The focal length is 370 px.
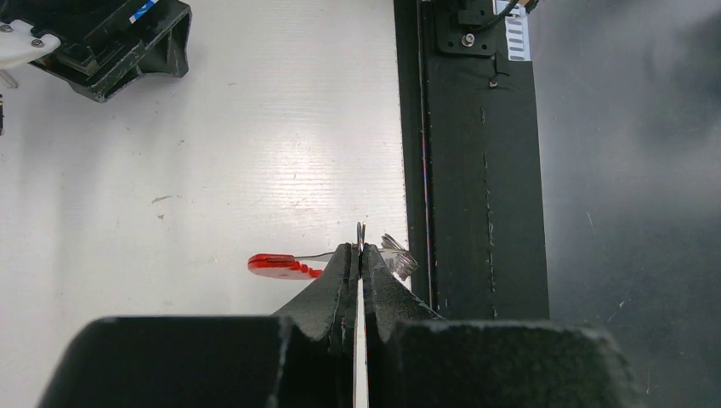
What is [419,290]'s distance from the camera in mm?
378

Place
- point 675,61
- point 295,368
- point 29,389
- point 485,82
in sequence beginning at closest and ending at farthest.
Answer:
point 295,368
point 29,389
point 485,82
point 675,61

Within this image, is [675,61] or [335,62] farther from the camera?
[675,61]

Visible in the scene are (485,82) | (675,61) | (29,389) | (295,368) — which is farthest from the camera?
(675,61)

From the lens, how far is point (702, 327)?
1.432ft

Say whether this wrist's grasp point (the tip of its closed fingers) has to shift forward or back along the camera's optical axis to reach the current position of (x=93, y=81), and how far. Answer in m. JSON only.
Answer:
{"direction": "forward", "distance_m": 0.086}

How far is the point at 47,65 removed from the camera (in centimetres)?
22.8

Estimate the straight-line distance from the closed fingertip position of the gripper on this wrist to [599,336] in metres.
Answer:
0.119

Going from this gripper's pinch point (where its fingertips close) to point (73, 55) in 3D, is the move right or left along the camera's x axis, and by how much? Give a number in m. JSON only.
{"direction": "left", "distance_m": 0.176}

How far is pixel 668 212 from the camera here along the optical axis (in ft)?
1.448

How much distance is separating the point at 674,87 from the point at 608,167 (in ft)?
0.493

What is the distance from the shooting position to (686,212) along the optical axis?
0.447 meters

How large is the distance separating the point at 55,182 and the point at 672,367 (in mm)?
674

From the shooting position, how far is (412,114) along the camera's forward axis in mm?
398

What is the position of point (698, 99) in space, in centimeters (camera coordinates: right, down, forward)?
(42.5, -13.7, 46.5)

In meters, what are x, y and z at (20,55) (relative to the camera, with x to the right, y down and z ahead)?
(-0.199, -0.088, 0.211)

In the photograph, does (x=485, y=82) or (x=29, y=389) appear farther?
(x=485, y=82)

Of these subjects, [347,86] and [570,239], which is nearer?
[347,86]

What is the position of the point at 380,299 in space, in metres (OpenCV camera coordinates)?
(0.004, 0.022, 0.088)

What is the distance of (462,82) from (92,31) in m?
0.331

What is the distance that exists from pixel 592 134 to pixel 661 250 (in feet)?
0.532

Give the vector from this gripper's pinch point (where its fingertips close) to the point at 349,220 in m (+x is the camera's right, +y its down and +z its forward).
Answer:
(-0.015, -0.005, 0.218)

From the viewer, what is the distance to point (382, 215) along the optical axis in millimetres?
373

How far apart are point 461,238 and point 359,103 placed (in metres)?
0.176

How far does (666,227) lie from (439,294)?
300 mm

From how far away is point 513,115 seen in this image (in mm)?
412

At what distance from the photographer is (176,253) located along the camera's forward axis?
0.336 m
